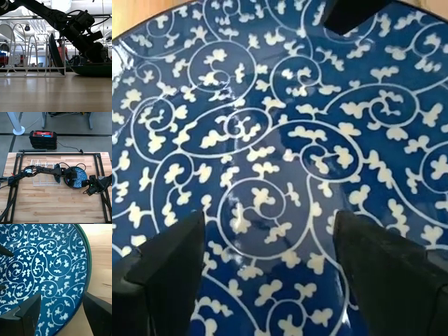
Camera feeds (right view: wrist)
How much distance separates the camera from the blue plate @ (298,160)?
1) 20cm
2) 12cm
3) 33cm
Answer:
2
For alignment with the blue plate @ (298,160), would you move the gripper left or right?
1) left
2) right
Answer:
2
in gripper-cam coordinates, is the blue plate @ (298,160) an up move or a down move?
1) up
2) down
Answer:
1
